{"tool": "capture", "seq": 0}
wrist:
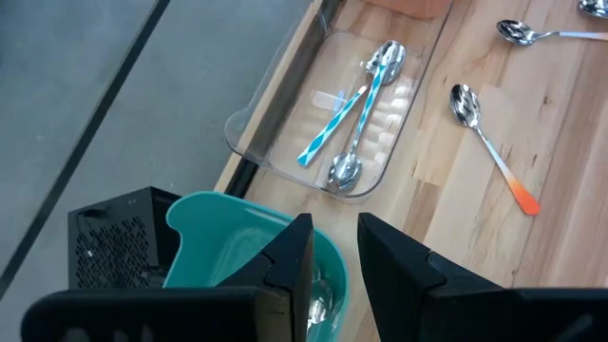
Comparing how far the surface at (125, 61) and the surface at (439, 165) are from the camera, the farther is the surface at (125, 61).
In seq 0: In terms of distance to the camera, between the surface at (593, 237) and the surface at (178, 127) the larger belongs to the surface at (178, 127).
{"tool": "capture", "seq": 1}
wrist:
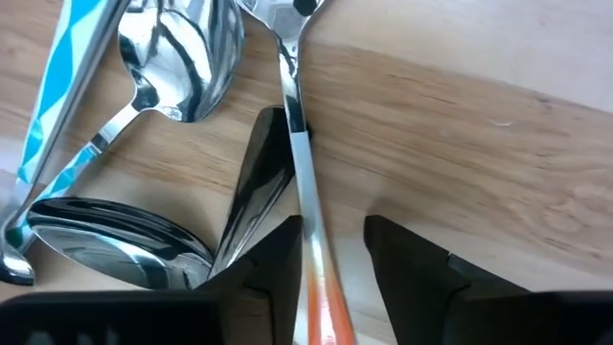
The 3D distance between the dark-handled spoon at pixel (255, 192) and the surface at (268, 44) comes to 0.05 m.
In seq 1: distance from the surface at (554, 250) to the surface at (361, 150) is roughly 0.06 m
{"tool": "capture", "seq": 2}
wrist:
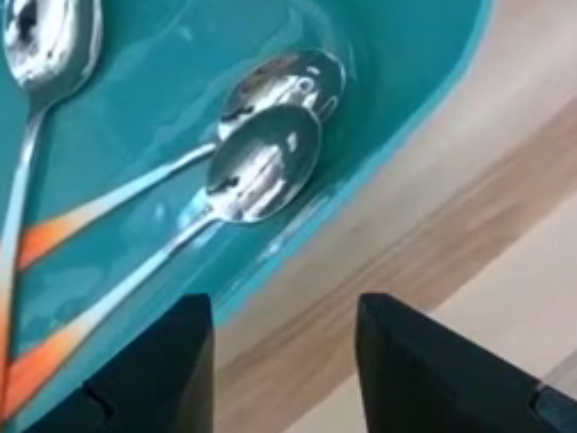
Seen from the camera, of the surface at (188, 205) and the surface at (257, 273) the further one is the surface at (188, 205).
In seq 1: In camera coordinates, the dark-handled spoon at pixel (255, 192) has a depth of 0.11 m.
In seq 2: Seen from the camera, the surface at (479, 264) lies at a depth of 0.29 m.
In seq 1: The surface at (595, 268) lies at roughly 0.09 m from the camera.
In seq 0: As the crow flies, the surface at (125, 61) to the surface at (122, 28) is 0.22 m.
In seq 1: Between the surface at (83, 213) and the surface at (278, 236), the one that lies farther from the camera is the surface at (83, 213).
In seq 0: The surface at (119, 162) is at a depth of 1.45 m.
